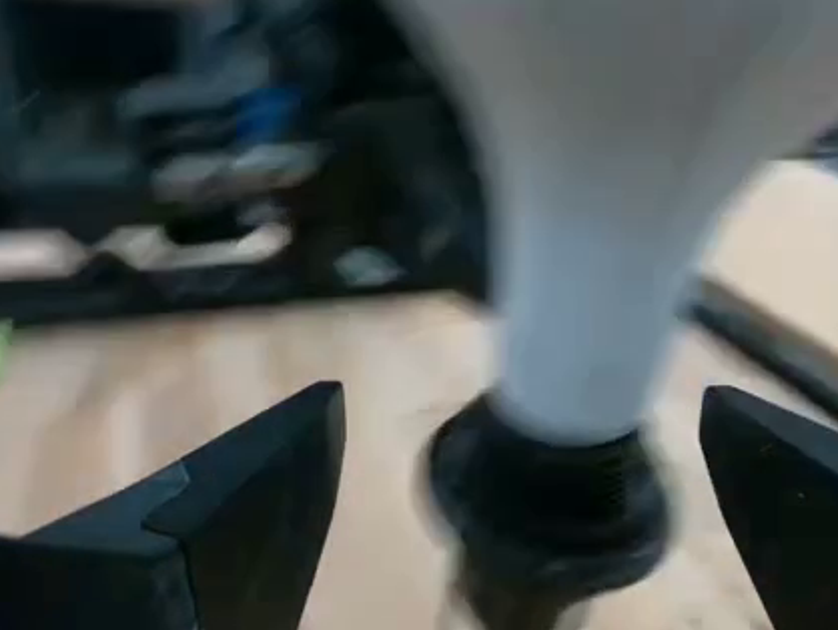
How far above or below the gripper's pointing line does the socket located at [554, 500] sit in the in-hand camera? -> Down: 16mm.
Tell me the sideways distance I'd have to cover to line up with the socket located at [554, 500]. -> Right: 5mm.
